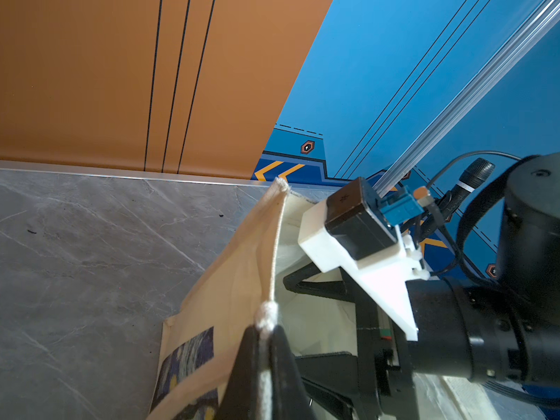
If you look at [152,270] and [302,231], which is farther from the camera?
[152,270]

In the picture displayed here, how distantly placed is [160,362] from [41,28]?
45.6cm

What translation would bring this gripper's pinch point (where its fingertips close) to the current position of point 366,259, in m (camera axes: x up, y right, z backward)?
(0.021, 0.057, -0.050)

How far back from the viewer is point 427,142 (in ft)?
2.94

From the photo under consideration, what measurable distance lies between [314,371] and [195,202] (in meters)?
0.41

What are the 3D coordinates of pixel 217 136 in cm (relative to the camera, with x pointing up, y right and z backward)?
(15.6, -14.4, -52.4)

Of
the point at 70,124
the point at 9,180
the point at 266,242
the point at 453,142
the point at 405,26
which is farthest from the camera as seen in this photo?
the point at 453,142

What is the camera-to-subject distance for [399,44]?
0.58 m

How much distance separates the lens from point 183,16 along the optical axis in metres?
0.35

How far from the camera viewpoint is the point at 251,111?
51.2 cm

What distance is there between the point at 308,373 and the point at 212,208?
39.5 centimetres

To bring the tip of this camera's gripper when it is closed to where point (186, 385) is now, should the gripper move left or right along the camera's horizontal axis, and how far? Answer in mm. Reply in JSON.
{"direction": "left", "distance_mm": 55}

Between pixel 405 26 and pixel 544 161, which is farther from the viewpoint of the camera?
pixel 405 26

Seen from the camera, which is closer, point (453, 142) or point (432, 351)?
point (432, 351)

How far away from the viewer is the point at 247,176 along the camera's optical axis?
64.9 centimetres

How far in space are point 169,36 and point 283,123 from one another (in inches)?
12.21

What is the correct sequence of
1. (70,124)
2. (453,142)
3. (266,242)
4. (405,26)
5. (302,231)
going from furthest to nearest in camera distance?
(453,142), (405,26), (70,124), (302,231), (266,242)

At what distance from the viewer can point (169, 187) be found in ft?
1.60

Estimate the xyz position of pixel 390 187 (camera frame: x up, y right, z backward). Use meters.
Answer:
(0.091, 0.460, -1.013)

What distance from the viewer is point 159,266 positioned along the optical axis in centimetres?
38.0

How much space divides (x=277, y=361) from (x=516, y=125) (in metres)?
1.04

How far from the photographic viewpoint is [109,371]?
0.28 m

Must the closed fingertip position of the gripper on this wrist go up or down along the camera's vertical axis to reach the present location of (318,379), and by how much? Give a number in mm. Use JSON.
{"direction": "down", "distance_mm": 60}

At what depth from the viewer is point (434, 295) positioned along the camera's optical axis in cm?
17.6

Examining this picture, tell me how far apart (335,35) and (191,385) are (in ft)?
1.96

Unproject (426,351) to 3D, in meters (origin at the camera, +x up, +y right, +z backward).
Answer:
(-0.089, 0.097, -0.164)

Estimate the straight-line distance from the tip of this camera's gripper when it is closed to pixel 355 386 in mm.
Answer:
95
